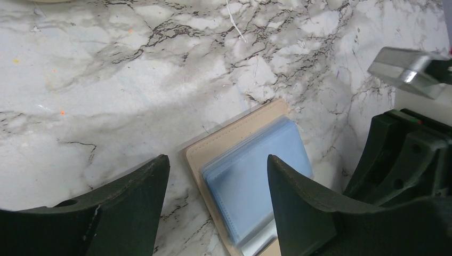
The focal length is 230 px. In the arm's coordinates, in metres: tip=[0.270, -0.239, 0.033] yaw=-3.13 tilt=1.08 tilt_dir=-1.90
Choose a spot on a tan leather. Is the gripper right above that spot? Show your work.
Tan leather: pixel (212, 146)
Going straight down, the gripper lands at: (202, 159)
Gap right in the image ≈ 0.007 m
Gap up in the image ≈ 0.009 m
Image right, in the arm's axes = (cos(yaw), sin(yaw)) = (cos(-3.13), sin(-3.13)) = (-1.000, -0.012)
Image up, in the arm's axes = (-sin(yaw), cos(yaw)) = (0.012, -1.000)
Move = gap right × image right + gap up × image up = 0.007 × (-1.000, -0.012) + 0.009 × (0.012, -1.000) = (-0.007, -0.009) m
Goal = tip + move = (0.270, -0.239) + (-0.007, -0.009) = (0.263, -0.248) m
Distance to move = √((-0.007)² + (-0.009)²) = 0.011 m
Lined up (within 0.02 m)? 0.011 < 0.02, so yes
